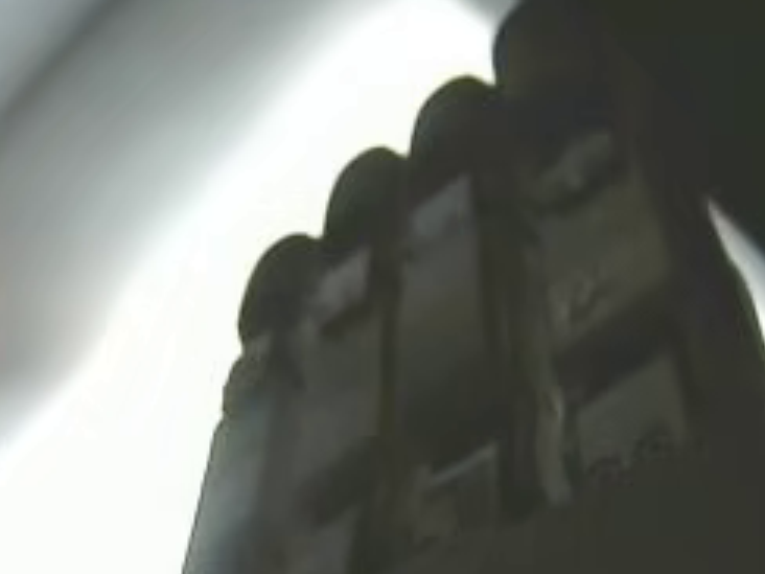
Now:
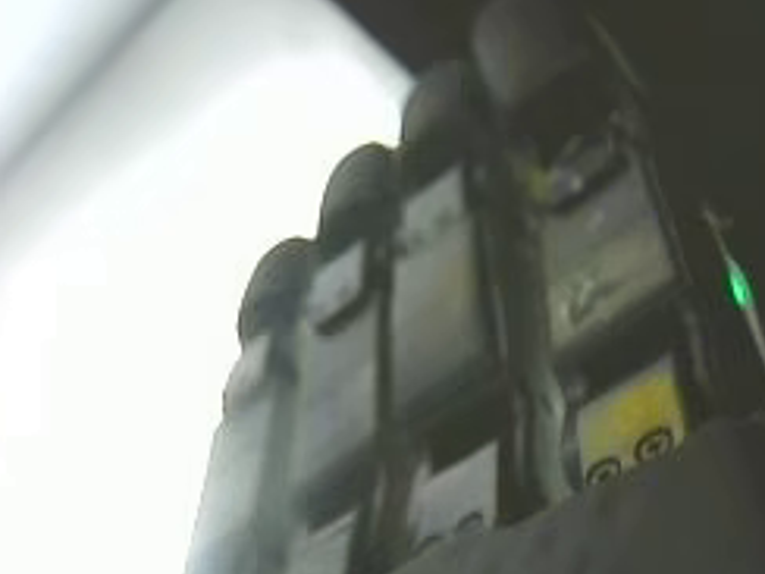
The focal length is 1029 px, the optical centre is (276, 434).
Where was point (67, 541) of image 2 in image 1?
[112, 460]
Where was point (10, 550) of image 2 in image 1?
[54, 467]
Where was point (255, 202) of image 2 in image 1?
[324, 103]
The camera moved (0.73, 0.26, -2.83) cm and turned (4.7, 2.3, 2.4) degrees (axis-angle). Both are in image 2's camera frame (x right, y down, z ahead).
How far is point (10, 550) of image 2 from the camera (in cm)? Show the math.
In image 1: (54, 467)
Lens distortion: small
Without the rotation = (54, 467) rotated by (-4.7, -2.3, -2.4) degrees = (12, 563)
Parallax in y = 563 - 550 = 13 px
Pixels from centre = 563 - 434 = 129 px
Depth = (focal length * move down - pixels from centre * move ahead) / parallax = (1029 * 0.26 - 129 * (-2.83)) / 13 = (267.54 - (-365.07)) / 13 = 632.61 / 13 = 48.7 cm
